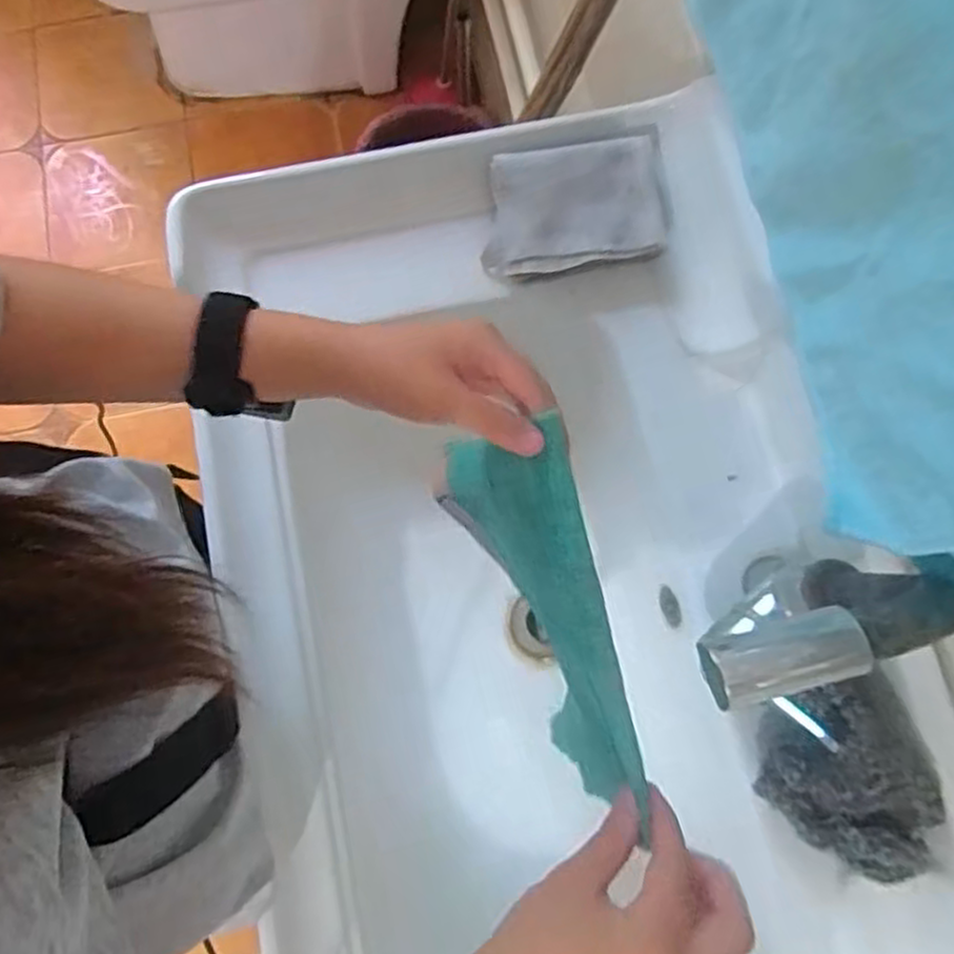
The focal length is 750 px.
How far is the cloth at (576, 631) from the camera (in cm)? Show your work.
Endpoints: (544, 417), (645, 839)
True size ≈ 25.5 cm
Size in pixels = sqrt((645 - 544)^2 + (839 - 417)^2) = 434 px
Distance from the camera = focal length * true size / size in pixels = 750 * 25.5 / 434 = 44.1 cm
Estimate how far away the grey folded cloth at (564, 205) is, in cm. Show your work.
Endpoints: (482, 252), (668, 221)
True size ≈ 15.6 cm
Size in pixels = sqrt((668 - 482)^2 + (252 - 221)^2) = 189 px
Distance from the camera = focal length * true size / size in pixels = 750 * 15.6 / 189 = 61.9 cm
